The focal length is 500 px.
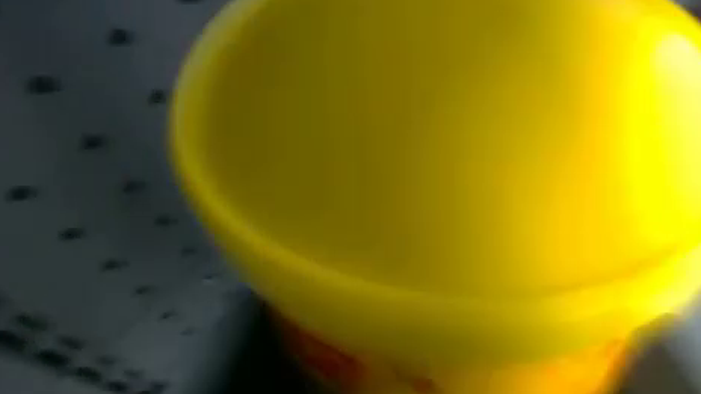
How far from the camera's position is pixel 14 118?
155mm

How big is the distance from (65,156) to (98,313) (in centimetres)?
7.6

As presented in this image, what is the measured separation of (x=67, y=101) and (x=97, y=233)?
0.055 m

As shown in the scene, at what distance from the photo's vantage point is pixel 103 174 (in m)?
0.186

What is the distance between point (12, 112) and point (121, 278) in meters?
0.085

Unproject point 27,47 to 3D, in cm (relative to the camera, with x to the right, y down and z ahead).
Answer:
(-9.0, -4.2, 14.9)

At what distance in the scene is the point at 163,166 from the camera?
0.663 feet

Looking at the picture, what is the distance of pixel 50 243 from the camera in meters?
0.185

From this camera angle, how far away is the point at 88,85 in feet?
0.545

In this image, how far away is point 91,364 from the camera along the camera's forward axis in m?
0.227

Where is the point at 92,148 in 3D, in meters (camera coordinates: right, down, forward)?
(-0.087, -0.016, 0.178)

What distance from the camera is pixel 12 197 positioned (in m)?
0.167

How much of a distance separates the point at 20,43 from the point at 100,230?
2.93 inches

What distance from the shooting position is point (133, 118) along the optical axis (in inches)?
7.22

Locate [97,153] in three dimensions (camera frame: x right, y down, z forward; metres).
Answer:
(-0.087, -0.015, 0.180)

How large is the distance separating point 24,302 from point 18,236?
29mm

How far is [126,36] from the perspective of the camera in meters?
0.167

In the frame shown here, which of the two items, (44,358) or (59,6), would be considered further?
(44,358)

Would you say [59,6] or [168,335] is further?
[168,335]

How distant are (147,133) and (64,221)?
0.136ft
